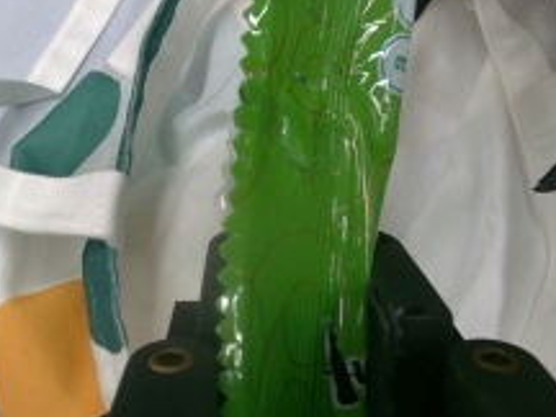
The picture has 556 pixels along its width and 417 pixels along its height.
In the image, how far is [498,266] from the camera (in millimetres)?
271

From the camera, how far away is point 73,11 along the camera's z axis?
338 mm

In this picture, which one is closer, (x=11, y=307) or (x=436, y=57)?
(x=11, y=307)

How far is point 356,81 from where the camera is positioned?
0.09m

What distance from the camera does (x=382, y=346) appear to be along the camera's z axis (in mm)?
80

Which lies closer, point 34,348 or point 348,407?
point 348,407

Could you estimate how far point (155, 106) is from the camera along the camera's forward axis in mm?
235

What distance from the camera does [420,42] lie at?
0.32m

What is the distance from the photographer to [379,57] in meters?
0.09

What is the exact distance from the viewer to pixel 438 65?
312 mm

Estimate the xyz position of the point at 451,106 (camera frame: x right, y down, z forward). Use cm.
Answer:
(9.1, -5.3, 30.4)

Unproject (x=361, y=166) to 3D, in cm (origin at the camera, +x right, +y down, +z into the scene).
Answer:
(1.3, -0.7, 8.9)

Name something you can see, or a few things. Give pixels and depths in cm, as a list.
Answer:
- bag [498, 225]: 27.7 cm
- packet [315, 171]: 8.2 cm

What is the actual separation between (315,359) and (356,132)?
3.5 cm

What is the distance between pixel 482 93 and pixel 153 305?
20.0cm

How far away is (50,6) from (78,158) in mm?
148

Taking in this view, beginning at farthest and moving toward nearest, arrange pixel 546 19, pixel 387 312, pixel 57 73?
pixel 57 73, pixel 546 19, pixel 387 312

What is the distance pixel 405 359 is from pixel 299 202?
26 mm
